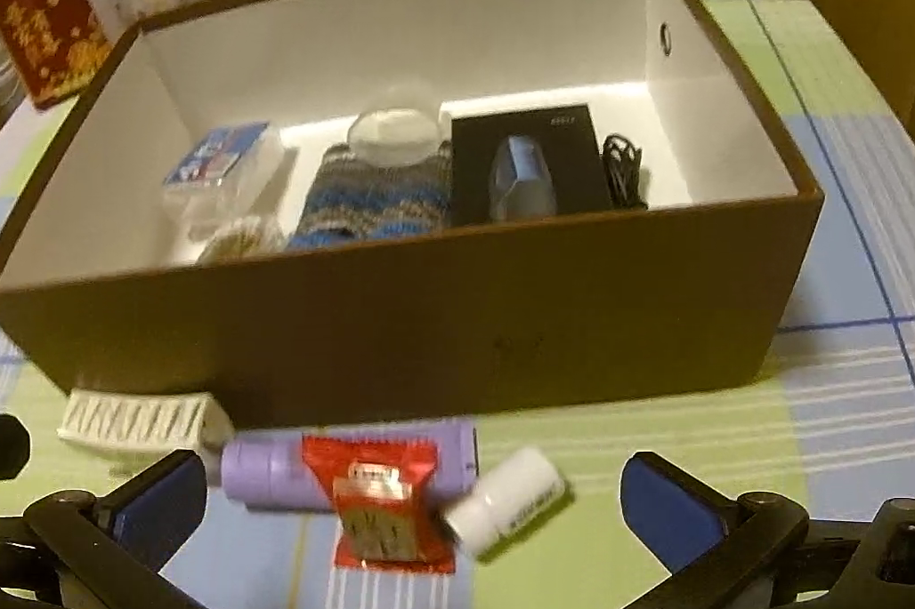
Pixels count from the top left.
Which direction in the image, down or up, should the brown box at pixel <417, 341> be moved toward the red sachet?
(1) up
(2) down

2

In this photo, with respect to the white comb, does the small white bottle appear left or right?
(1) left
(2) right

2

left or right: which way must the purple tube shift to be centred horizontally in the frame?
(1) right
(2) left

1

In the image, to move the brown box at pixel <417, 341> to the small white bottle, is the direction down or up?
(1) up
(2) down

2

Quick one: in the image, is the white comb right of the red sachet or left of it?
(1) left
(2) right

1

